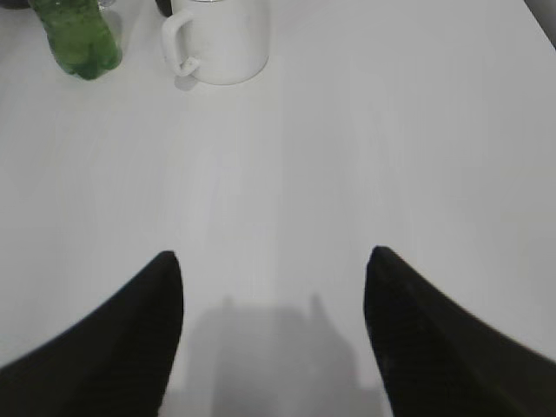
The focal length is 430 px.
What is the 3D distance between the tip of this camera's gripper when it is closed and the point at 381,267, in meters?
0.032

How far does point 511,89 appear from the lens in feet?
1.269

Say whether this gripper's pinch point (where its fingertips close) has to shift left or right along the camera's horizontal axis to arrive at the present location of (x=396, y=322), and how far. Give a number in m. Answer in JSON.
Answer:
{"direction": "right", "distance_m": 0.027}

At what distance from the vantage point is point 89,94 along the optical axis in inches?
15.93

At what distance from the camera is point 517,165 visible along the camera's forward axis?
339 mm

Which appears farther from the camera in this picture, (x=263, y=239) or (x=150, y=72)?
(x=150, y=72)

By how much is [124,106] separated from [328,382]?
0.958ft

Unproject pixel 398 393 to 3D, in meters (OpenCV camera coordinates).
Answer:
(0.027, 0.045, 0.097)

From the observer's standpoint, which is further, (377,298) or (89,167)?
(89,167)

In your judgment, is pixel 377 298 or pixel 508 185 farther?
pixel 508 185

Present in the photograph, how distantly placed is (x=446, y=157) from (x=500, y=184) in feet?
0.145

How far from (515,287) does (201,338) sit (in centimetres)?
20.6

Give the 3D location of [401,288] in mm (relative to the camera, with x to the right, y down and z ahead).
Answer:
(27, 21, 94)

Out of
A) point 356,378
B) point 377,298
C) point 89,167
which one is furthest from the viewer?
point 89,167

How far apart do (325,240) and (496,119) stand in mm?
191

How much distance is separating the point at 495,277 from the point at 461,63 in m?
0.220

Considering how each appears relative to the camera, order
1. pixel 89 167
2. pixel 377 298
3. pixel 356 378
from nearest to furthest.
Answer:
1. pixel 377 298
2. pixel 356 378
3. pixel 89 167

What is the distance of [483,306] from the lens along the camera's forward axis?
275 millimetres

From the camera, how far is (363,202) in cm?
32.2

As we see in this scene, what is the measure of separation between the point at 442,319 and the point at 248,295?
212mm

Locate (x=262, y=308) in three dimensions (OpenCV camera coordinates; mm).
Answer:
(-11, 76, 278)

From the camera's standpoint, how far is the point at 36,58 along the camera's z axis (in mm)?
442

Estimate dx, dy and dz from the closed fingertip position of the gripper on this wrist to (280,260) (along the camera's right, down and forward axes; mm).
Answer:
(1, 22, 176)

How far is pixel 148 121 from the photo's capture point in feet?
1.247

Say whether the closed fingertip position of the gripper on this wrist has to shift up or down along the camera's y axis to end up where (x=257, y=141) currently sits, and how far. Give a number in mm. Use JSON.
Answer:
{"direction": "up", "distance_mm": 69}

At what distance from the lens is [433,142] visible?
35.4cm

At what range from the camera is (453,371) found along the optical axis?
6.8 cm
